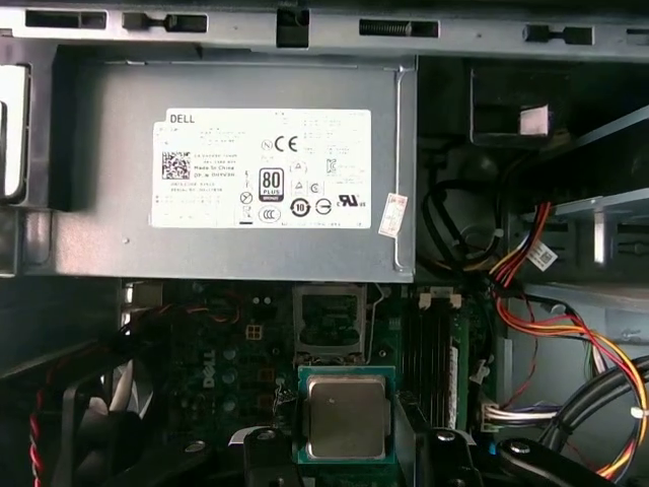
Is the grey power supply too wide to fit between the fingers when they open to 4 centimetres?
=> yes
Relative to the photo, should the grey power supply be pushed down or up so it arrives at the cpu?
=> down
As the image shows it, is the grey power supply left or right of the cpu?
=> left
